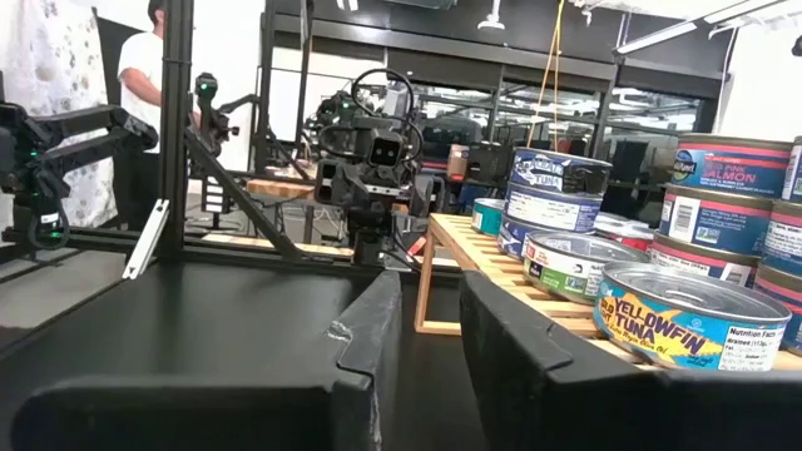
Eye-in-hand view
Say the lid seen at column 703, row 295 is blown leftward. Does it drift toward the middle or the edge of the image?
The middle.
If the image were rotated by four quarter turns, would the lid sit on the right or left?
Right.
